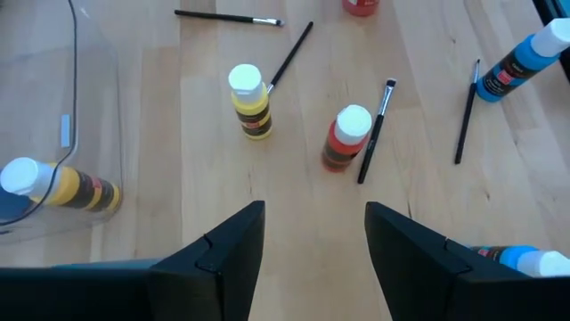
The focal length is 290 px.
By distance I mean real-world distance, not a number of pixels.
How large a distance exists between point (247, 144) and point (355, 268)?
0.175 m

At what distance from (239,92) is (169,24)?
0.710ft

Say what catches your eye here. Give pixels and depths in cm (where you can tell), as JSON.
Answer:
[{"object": "yellow bottle", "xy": [251, 101], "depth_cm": 24.8}, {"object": "dark paintbrush", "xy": [376, 131]}, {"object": "red bottle", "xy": [344, 138], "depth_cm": 23.0}]

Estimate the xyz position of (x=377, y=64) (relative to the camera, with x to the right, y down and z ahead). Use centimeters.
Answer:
(11.0, -12.2, 35.4)

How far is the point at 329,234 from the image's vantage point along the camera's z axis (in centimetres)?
29.6

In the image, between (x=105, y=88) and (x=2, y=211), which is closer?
(x=2, y=211)

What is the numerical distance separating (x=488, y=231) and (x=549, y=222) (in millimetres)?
66

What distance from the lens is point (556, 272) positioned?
192 millimetres

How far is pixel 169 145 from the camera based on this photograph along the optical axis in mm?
325

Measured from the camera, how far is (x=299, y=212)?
11.92 inches

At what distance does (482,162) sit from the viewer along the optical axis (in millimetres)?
318

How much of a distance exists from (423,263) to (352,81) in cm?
30.9

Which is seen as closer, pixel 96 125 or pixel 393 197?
pixel 393 197

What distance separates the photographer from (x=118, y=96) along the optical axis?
13.51 inches

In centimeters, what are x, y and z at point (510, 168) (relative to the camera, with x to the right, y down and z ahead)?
(24.7, 0.6, 31.6)

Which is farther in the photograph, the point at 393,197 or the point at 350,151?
the point at 393,197

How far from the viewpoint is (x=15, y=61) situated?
0.357 metres

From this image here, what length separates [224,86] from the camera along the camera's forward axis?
347 millimetres
